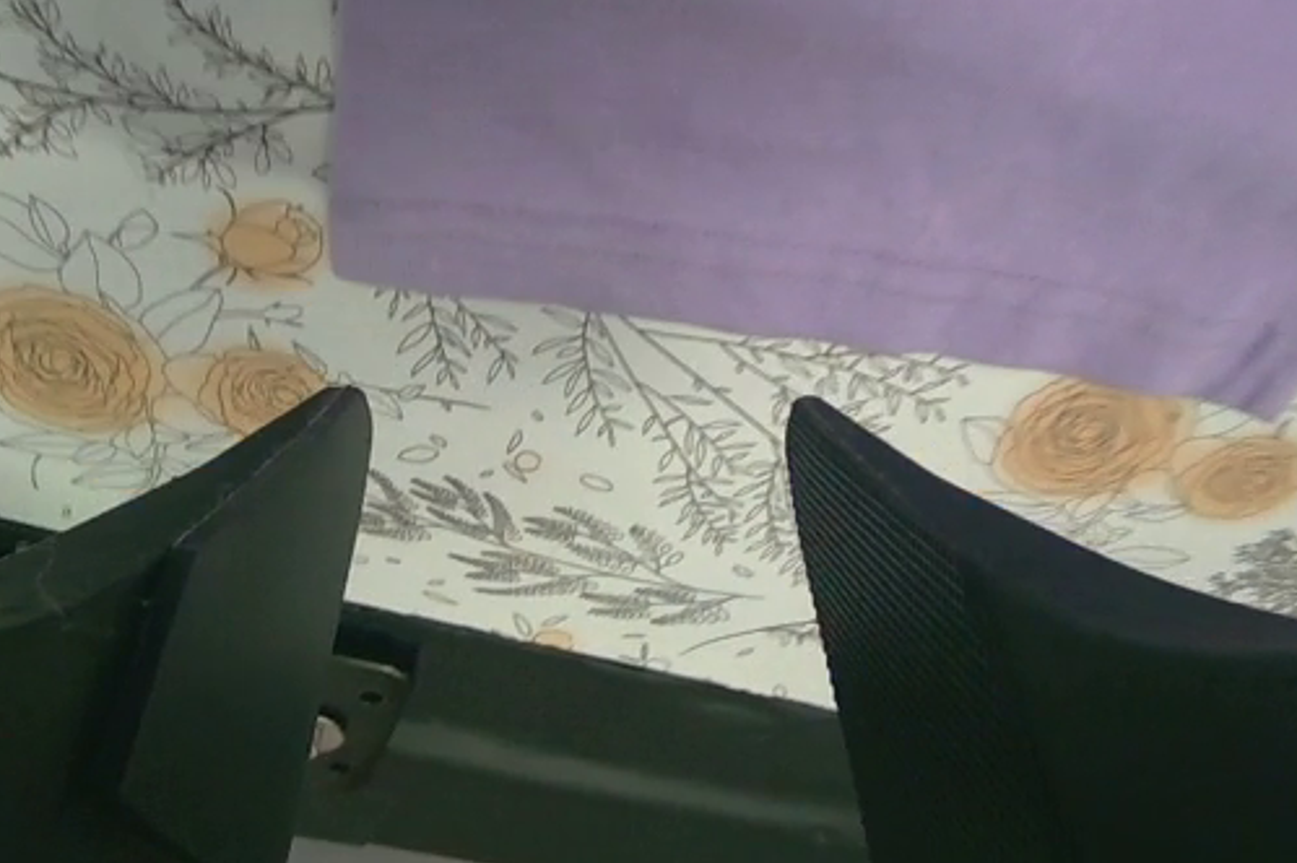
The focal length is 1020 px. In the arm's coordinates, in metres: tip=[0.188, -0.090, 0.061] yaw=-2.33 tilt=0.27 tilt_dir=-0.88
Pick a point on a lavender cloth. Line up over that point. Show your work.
Lavender cloth: at (957, 6)
Going straight down, the gripper lands at: (562, 243)
Offset right in the picture ≈ 0.063 m
Offset up in the picture ≈ 0.046 m
Picture right, in the arm's axes = (cos(yaw), sin(yaw)) = (cos(-2.33), sin(-2.33)) = (-0.688, -0.725)
Picture up, in the arm's axes = (-sin(yaw), cos(yaw)) = (0.725, -0.688)
Move = offset right × picture right + offset up × picture up = 0.063 × (-0.688, -0.725) + 0.046 × (0.725, -0.688) = (-0.010, -0.077) m
New position = tip + move = (0.188, -0.090) + (-0.010, -0.077) = (0.178, -0.167) m
Distance to move = √((-0.010)² + (-0.077)²) = 0.078 m
Lined up already (within 0.02 m)? 0.078 ≥ 0.02, so no
